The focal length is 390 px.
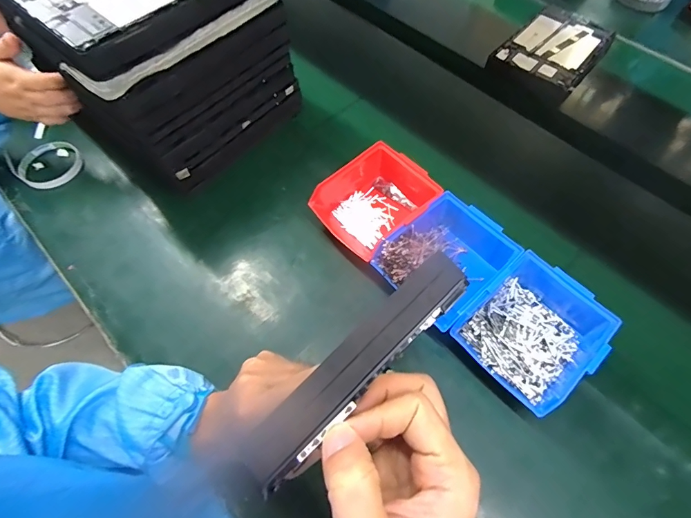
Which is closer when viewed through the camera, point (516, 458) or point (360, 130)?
point (516, 458)

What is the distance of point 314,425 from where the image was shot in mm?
204

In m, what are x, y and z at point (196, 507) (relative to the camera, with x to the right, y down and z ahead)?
(-0.157, 0.264, 0.435)

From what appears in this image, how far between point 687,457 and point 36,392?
2.096ft

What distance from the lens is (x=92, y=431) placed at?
361 millimetres

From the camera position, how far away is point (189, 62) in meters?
0.442

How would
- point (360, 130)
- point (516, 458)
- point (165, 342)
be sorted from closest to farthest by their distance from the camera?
point (516, 458) < point (165, 342) < point (360, 130)

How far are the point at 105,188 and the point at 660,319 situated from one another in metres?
0.797

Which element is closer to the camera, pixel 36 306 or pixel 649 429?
pixel 649 429

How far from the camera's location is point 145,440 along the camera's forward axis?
0.342 meters

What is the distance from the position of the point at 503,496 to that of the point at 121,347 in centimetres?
44.3

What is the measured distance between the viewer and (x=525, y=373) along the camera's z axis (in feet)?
1.353

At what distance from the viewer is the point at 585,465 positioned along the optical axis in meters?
0.389

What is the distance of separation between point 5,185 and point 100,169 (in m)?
0.131

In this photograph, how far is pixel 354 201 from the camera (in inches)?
21.88

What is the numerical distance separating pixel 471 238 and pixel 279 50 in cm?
37.0

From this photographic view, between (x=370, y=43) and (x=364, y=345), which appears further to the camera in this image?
(x=370, y=43)

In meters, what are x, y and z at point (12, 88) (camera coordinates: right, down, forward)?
(-0.422, -0.218, 0.514)

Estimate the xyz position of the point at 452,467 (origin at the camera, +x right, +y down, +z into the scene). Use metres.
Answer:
(0.053, 0.102, 0.194)

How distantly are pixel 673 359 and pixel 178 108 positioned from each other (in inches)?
26.26

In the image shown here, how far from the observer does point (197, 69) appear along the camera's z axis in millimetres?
456

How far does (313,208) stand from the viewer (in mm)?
514

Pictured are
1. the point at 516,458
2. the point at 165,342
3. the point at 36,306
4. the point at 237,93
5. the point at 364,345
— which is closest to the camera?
the point at 364,345
